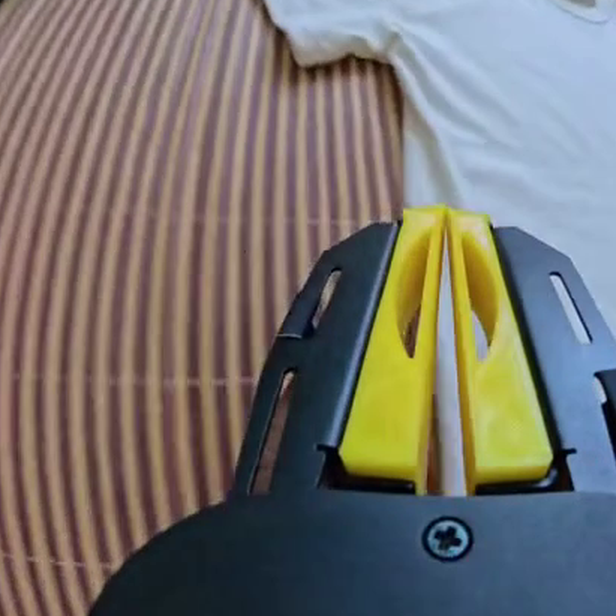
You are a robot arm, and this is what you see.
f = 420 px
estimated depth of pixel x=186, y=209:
30.1 centimeters
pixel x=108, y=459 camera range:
25.4 centimeters
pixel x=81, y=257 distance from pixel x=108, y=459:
13.0 centimeters
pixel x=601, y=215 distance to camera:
38.2 centimeters
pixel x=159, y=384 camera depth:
27.2 centimeters
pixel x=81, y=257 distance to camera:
27.7 centimeters
